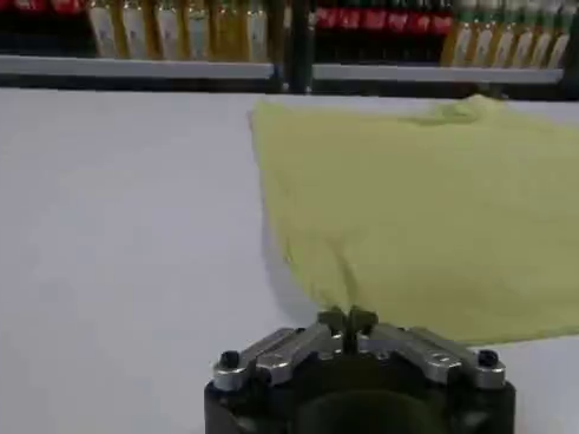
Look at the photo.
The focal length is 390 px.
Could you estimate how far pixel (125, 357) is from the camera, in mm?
I'd estimate 210 millimetres.
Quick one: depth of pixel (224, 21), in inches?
The depth is 40.0 inches.
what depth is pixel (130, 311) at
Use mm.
It's roughly 237 millimetres from the lens.
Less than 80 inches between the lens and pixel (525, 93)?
yes
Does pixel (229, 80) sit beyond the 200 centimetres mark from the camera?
no
